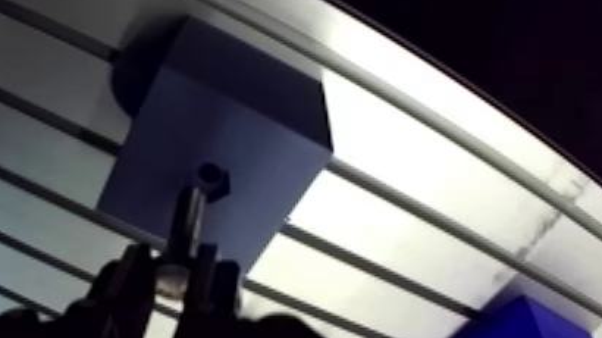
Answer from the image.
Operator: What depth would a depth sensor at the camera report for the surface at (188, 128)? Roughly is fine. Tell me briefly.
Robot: Its depth is about 214 millimeters.
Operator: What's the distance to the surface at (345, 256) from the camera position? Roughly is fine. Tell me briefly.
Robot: Maybe 343 millimeters.
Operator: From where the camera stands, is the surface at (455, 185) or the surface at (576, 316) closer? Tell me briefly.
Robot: the surface at (455, 185)
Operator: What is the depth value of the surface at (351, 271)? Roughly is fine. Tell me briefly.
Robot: About 344 millimeters.
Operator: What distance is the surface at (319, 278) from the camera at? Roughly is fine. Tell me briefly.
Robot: Looks like 347 millimeters.
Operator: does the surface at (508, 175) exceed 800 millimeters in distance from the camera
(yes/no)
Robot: No.
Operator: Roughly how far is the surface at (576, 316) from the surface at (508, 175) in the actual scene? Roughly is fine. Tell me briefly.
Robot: Roughly 147 millimeters in a straight line.
